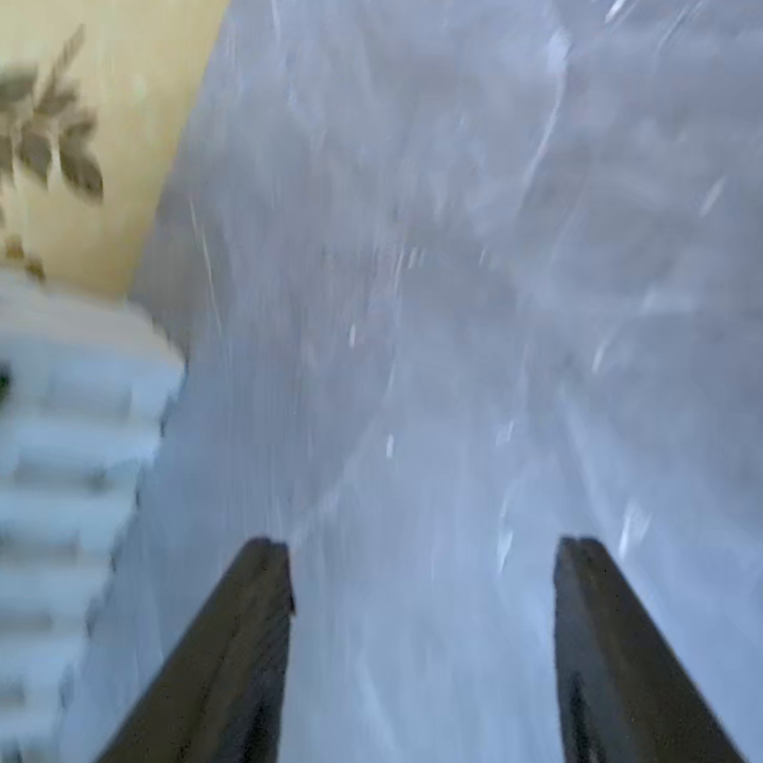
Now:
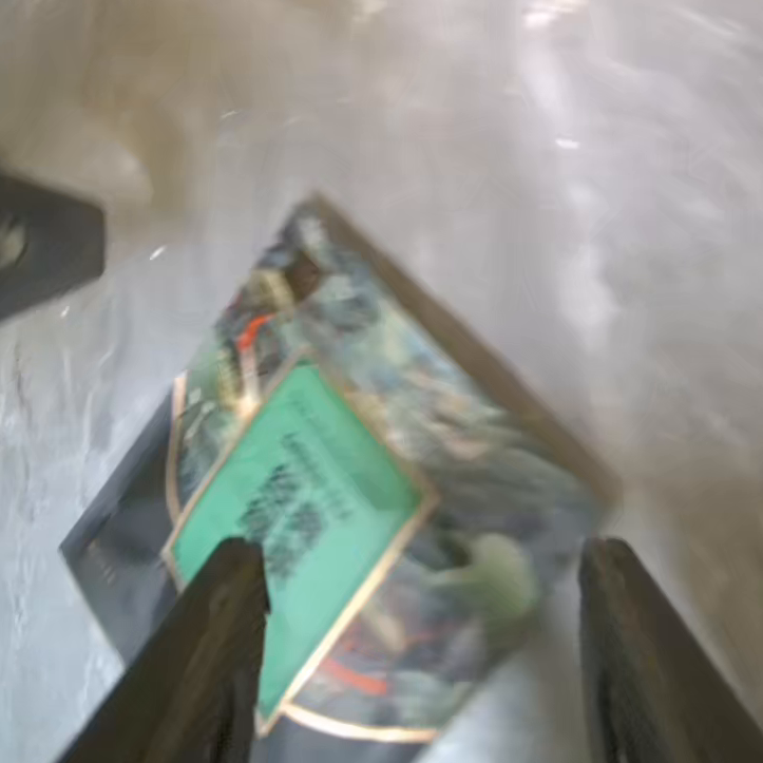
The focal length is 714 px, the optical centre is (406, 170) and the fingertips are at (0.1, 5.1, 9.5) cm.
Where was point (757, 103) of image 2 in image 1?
out of view
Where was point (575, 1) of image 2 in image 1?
[644, 527]
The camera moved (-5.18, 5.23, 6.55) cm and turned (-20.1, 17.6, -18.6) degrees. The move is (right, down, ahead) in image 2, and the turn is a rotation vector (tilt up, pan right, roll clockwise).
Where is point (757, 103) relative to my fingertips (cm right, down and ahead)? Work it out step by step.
In image 1: out of view, so can't triangulate
Estimated depth ≈ 12.2 cm
Right of the camera = (x - centre x) * depth / focal length = (757 - 406) * 12.2 / 714 = 6.0 cm
Down from the camera = (y - centre y) * depth / focal length = (103 - 170) * 12.2 / 714 = -1.1 cm
Offset = (right, down, depth) - fingertips = (6.0, -1.1, 12.2) - (0.1, 5.1, 9.5) = (5.9, -6.2, 2.7) cm
Is that point where the fingertips would close? no
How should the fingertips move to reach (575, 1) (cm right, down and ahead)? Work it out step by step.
In image 1: (644, 527)
Lens distortion: small, but non-square pixels can throw off triangulation
Estimated depth ≈ 14.0 cm
Right of the camera ≈ 3.3 cm
Down from the camera ≈ -3.1 cm
Offset = (right, down, depth) - fingertips = (3.3, -3.1, 14.0) - (0.1, 5.1, 9.5) = (3.2, -8.2, 4.5) cm
Is that point where the fingertips would close? no
